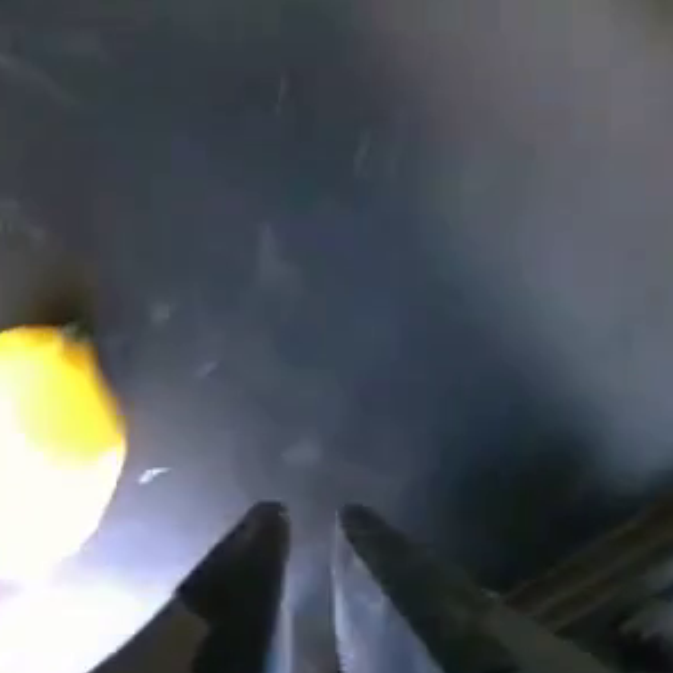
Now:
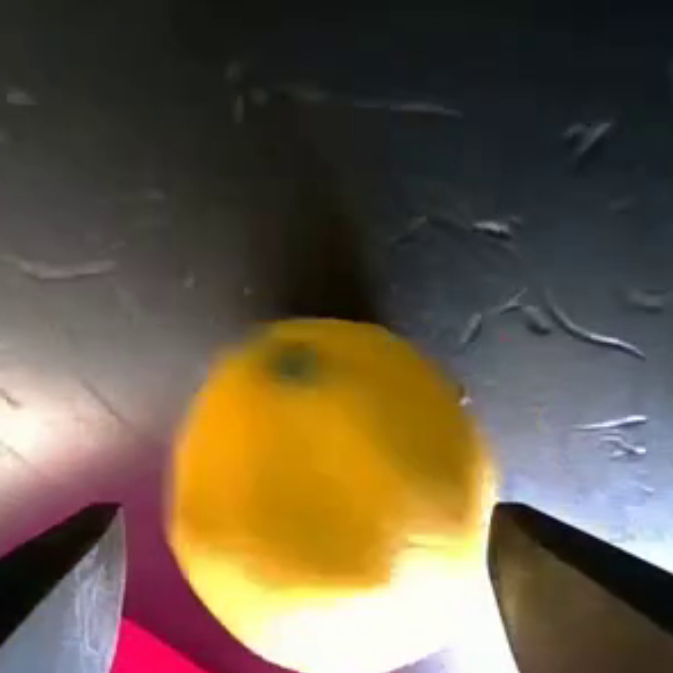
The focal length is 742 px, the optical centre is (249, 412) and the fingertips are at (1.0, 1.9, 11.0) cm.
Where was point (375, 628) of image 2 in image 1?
[13, 516]
